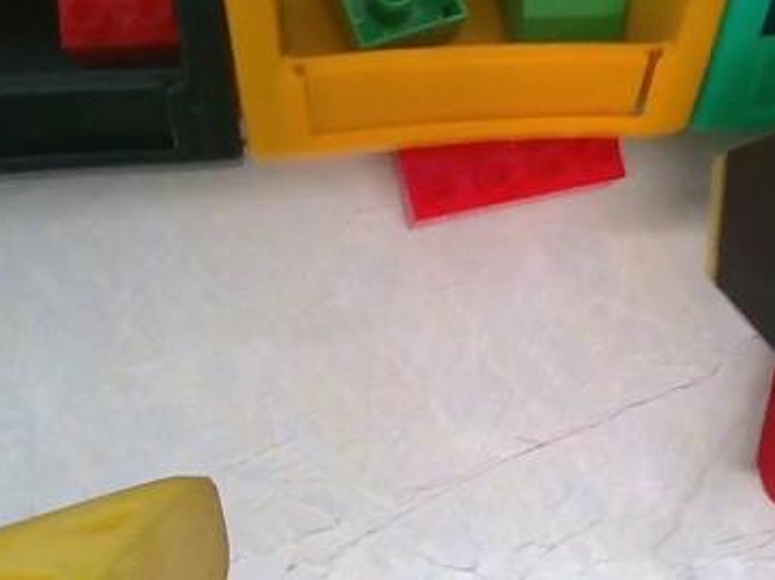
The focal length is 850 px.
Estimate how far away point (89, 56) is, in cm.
22.1
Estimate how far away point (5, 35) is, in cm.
23.0
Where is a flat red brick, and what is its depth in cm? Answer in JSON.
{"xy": [505, 172], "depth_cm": 23.7}
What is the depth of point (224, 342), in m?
0.23
